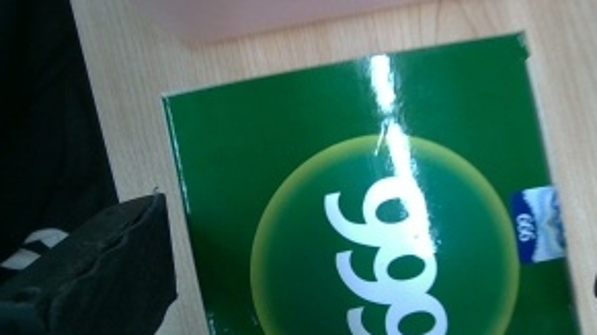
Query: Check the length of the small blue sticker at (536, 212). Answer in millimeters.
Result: I'd say 14 millimeters.
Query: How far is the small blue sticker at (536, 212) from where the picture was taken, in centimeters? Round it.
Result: Around 9 centimeters.
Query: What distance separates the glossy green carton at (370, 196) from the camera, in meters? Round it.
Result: Roughly 0.09 meters from the viewpoint.
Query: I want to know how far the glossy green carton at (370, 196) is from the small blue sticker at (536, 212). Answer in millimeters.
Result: 35 millimeters
